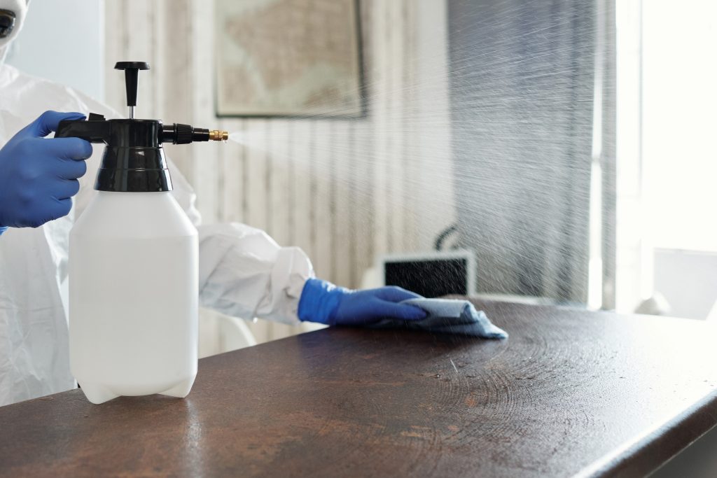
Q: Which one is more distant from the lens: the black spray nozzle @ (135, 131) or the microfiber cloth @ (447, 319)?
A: the microfiber cloth
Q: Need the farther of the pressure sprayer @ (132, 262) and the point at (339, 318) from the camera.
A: the point at (339, 318)
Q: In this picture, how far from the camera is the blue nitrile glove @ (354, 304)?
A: approx. 148 centimetres
